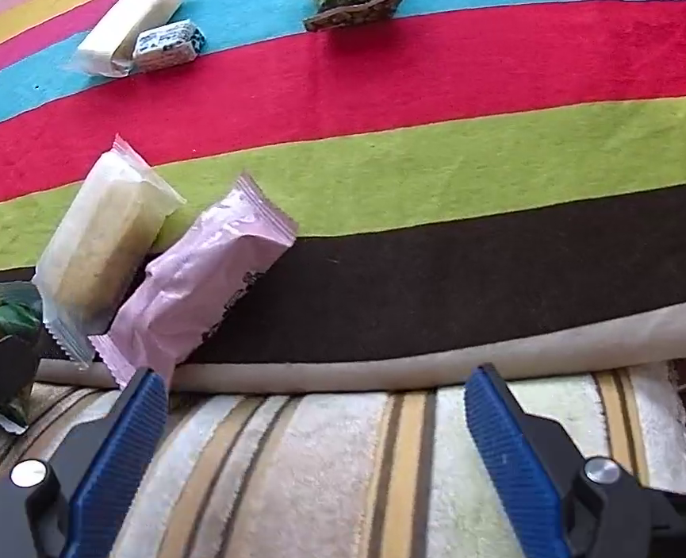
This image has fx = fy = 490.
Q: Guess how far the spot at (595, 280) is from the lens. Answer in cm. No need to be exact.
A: Approximately 15 cm.
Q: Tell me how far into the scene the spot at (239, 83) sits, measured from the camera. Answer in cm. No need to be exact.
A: Approximately 21 cm.
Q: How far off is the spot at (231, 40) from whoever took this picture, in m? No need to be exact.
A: Estimated at 0.23 m.
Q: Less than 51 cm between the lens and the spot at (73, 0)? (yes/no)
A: Yes
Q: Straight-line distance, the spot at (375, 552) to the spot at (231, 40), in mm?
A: Looks like 234 mm.
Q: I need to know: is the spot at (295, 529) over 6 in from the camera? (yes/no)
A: No
